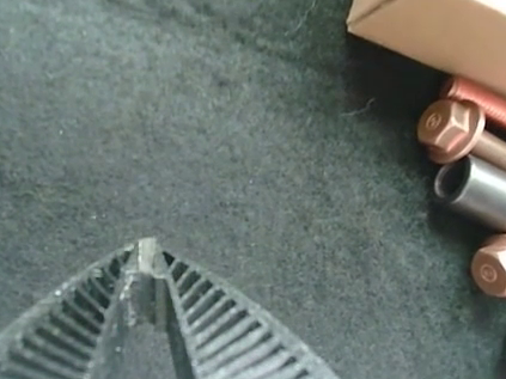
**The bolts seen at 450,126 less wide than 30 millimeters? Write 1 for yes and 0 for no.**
1

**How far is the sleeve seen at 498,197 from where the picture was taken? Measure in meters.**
0.15

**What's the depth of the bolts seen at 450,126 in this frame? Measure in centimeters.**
14

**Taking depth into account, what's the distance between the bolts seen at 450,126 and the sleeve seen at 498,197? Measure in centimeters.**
2

